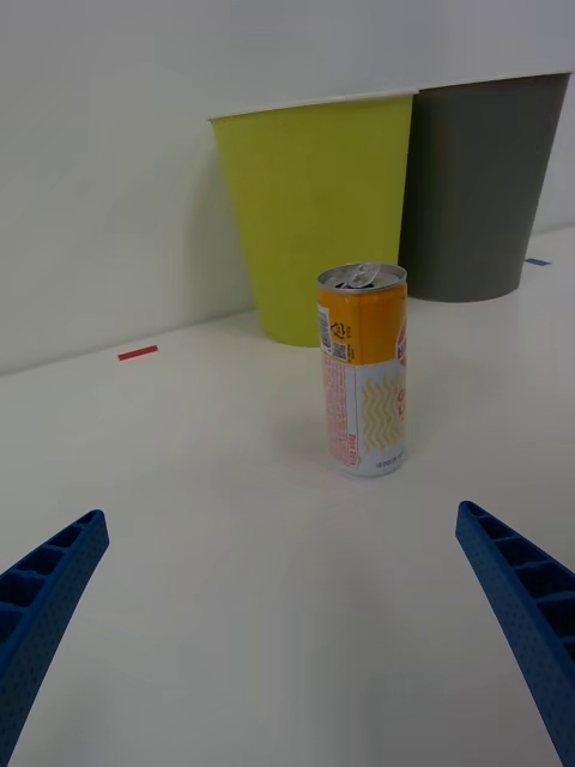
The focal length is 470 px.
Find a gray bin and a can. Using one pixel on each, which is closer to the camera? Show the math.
Gray bin: pixel (476, 174), depth ≈ 49.5 cm
Can: pixel (362, 320), depth ≈ 26.1 cm
Depths: 26.1 < 49.5
Closer to the camera: can
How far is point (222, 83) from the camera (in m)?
0.509
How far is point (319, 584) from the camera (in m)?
0.244
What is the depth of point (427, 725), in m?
0.179
